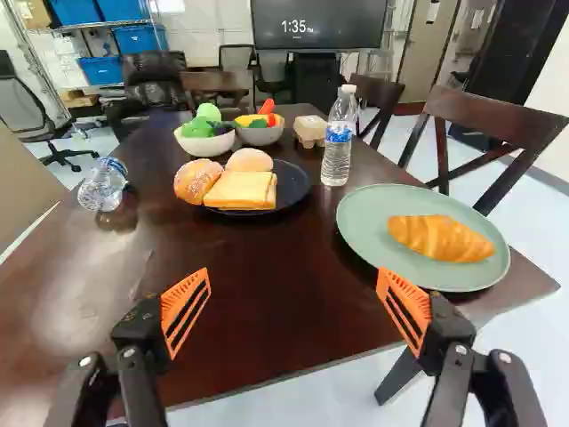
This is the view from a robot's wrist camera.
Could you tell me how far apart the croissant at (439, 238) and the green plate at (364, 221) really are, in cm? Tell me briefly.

It comes to 11.2 cm.

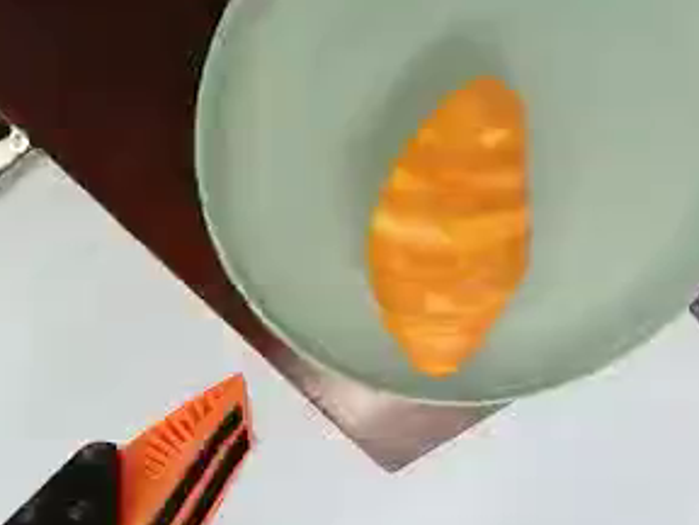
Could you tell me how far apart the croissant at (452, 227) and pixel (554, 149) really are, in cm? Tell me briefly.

It comes to 6.6 cm.

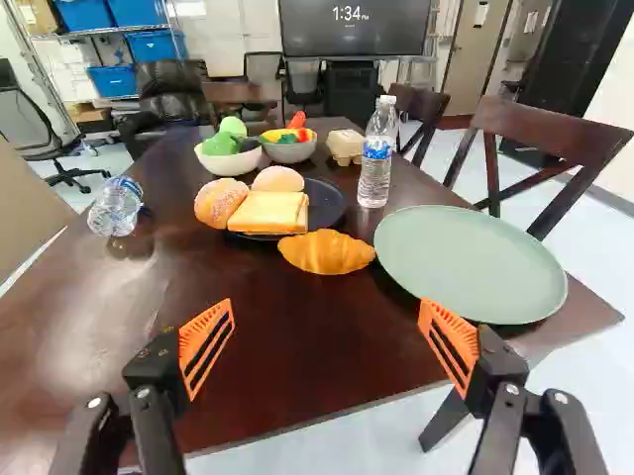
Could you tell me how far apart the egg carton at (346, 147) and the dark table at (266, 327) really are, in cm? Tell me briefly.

It comes to 51.4 cm.

